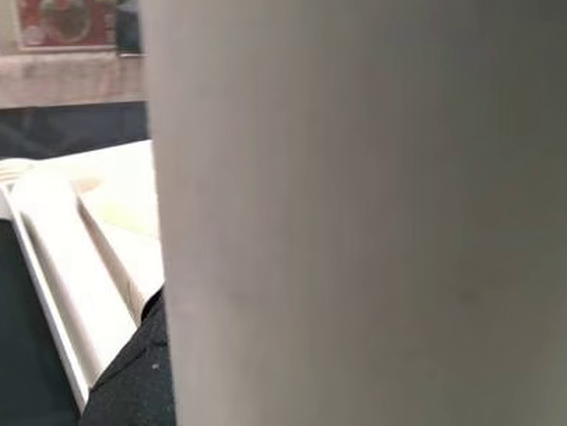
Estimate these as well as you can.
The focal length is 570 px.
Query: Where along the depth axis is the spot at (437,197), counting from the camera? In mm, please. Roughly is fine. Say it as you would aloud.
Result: Forty-six millimetres
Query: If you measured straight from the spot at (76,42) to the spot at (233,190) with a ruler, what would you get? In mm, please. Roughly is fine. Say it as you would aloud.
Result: One thousand six millimetres
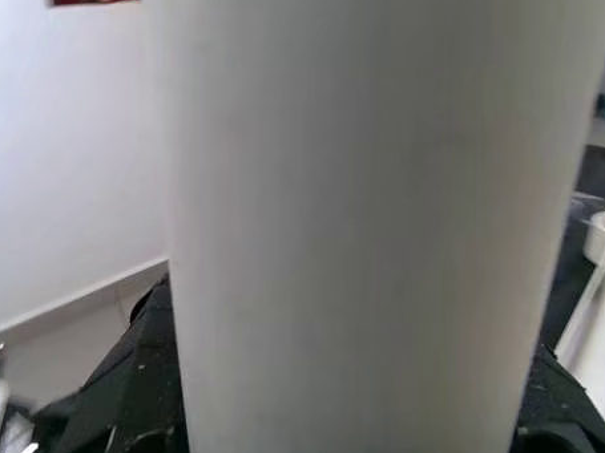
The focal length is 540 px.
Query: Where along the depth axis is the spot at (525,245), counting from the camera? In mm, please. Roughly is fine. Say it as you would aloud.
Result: Fifty-four millimetres
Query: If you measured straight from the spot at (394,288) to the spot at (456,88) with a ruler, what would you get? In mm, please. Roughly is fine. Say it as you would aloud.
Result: Nineteen millimetres
